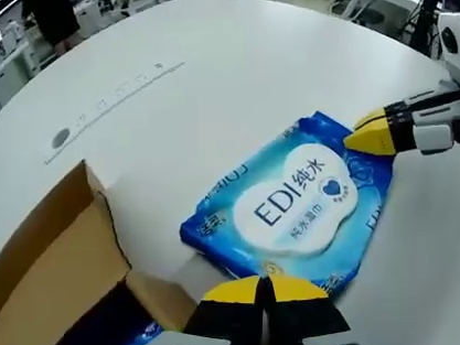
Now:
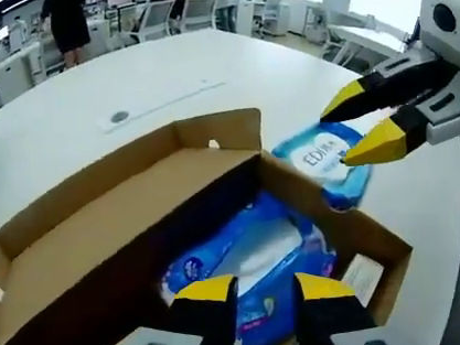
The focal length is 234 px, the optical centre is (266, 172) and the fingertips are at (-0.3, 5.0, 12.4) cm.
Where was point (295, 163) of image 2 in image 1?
[234, 227]
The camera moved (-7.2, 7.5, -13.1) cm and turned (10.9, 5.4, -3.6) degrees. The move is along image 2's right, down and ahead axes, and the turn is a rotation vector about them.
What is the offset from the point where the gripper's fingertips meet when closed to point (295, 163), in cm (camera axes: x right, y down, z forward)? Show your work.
Same point in image 1: (234, 227)
Lens distortion: small
With the camera's turn undone = (234, 227) rotated by (-10.9, -5.4, 3.6) degrees = (203, 275)
Disparity in y = 275 - 163 = 112 px
Pixels from centre = 275 - 172 = 103 px
Depth = (focal length * move down - pixels from centre * move ahead) / disparity = (234 * 7.5 - 103 * (-13.1)) / 112 = (1755 - (-1349.3)) / 112 = 3104.3 / 112 = 27.7 cm
Right of the camera = (x - centre x) * depth / focal length = (295 - 266) * 27.7 / 234 = 3.4 cm
Down from the camera = (y - centre y) * depth / focal length = (163 - 172) * 27.7 / 234 = -1.1 cm
From the fingertips = (right, down, depth) - fingertips = (3.4, -1.1, 27.7) - (-0.3, 5.0, 12.4) = (3.7, -6.1, 15.3) cm
Between the fingers? no
